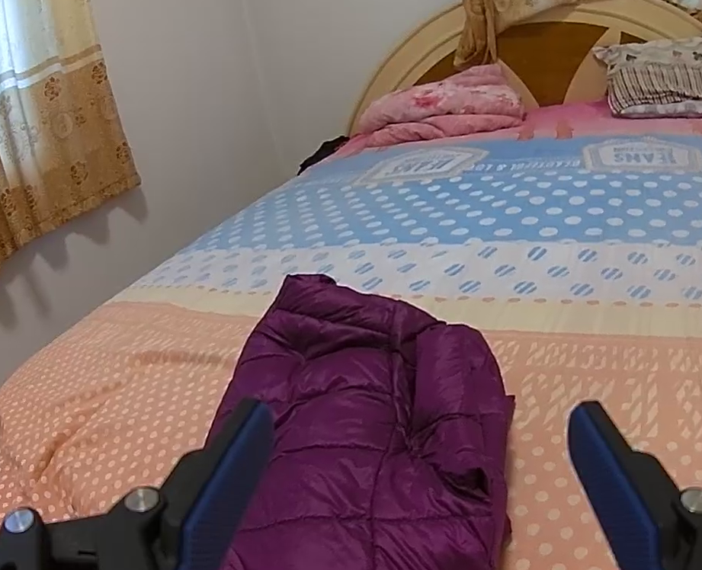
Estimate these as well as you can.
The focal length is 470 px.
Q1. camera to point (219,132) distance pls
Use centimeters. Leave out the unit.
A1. 214.7

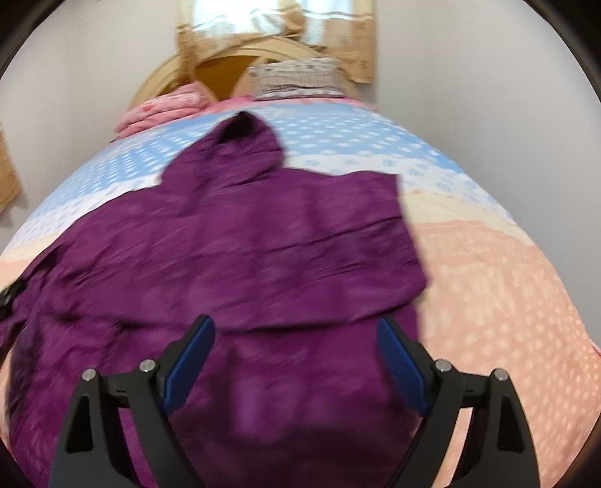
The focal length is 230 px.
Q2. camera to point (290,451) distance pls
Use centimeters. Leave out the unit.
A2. 9.0

